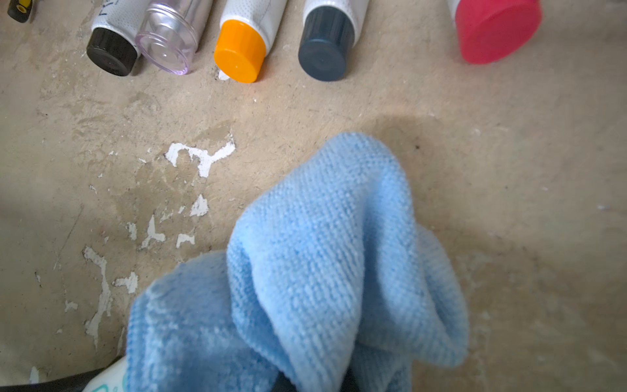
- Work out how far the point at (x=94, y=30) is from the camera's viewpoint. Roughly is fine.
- 17 centimeters
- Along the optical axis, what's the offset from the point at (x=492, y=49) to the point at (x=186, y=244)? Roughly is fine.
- 5 centimeters
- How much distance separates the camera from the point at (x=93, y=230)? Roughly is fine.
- 18 centimeters
